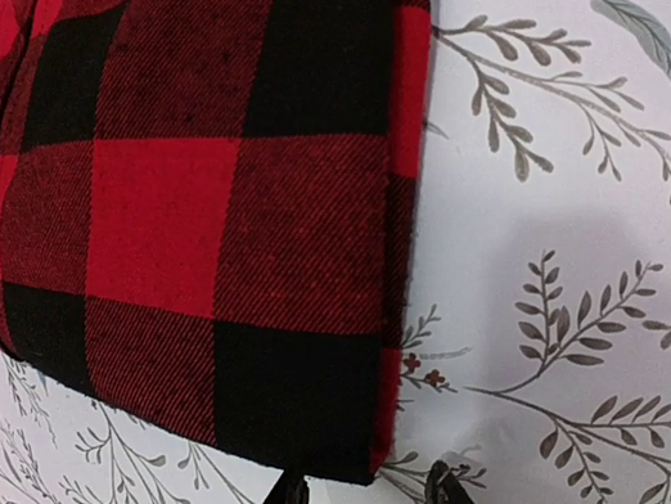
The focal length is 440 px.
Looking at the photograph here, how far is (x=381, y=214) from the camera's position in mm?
87

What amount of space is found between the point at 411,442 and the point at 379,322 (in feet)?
0.113

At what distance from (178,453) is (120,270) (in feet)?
0.228

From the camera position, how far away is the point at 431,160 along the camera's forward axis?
95mm

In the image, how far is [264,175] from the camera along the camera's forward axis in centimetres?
9.1

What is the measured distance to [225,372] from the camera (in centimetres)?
9.6

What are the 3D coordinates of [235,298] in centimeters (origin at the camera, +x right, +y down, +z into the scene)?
(-2.2, 1.0, 9.4)

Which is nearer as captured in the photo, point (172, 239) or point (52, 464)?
point (172, 239)

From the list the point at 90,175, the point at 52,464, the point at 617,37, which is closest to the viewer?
the point at 617,37

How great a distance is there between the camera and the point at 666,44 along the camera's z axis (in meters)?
0.071

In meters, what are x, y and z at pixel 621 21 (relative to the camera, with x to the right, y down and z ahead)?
(0.064, -0.053, 0.075)

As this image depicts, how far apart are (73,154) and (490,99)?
0.340 feet

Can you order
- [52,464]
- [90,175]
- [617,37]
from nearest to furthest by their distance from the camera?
1. [617,37]
2. [90,175]
3. [52,464]

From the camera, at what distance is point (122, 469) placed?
0.145 m

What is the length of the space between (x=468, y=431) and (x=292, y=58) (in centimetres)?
9.3

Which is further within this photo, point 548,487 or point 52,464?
point 52,464

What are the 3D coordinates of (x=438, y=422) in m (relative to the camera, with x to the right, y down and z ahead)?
(0.024, 0.040, 0.096)

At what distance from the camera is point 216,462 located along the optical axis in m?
0.124

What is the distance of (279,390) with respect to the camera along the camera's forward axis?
0.306 ft

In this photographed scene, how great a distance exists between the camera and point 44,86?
0.104 m

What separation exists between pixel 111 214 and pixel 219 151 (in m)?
0.033

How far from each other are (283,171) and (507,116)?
0.050 metres
